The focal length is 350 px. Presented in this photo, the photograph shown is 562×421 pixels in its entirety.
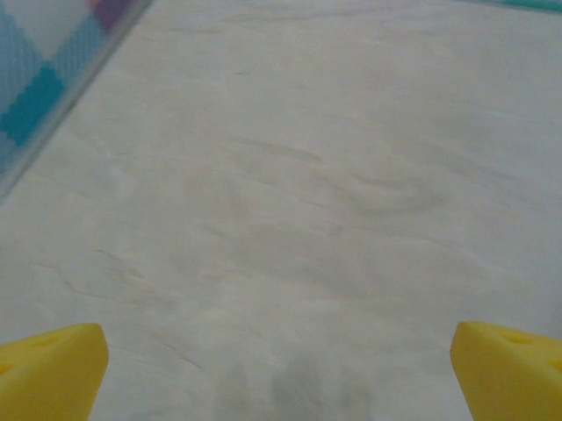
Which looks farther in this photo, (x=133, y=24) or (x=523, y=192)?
(x=133, y=24)

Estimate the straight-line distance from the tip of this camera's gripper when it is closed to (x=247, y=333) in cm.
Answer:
13.2

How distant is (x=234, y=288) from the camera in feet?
0.75

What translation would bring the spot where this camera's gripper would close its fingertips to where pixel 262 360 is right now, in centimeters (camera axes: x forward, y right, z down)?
(11.6, -0.9, 5.6)

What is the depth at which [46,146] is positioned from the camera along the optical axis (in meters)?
0.29

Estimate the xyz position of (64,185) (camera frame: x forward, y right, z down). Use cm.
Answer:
(27.3, -16.9, -2.1)

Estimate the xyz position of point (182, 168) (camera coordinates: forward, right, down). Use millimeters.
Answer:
(274, -74, -34)

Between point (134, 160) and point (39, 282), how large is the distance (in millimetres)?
113

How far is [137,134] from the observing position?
29.2 cm

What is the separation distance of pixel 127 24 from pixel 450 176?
36.4 cm

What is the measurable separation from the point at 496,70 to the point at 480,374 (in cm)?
31.3

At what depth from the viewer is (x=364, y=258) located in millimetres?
234

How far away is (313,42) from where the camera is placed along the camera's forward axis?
13.06 inches

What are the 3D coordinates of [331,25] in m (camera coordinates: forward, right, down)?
(0.341, 0.055, -0.185)

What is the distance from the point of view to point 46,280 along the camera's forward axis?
23.9 cm

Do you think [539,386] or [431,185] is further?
[431,185]

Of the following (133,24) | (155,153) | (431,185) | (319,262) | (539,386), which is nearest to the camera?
(539,386)

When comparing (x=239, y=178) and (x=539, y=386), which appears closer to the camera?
(x=539, y=386)

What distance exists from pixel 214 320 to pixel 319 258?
0.08 metres

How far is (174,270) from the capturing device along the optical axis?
0.777ft

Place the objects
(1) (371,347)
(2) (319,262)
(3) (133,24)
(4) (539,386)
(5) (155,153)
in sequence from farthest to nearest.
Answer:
(3) (133,24)
(5) (155,153)
(2) (319,262)
(1) (371,347)
(4) (539,386)

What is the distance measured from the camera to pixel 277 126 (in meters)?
0.29

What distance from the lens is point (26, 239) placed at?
0.25 m

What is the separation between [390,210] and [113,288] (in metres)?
0.20

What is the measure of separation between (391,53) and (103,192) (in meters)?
0.28

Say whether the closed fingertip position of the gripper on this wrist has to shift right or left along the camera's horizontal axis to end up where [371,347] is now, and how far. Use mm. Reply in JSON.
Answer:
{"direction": "right", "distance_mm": 57}

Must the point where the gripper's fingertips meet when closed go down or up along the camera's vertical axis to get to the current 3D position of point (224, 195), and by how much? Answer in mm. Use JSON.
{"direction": "up", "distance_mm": 48}
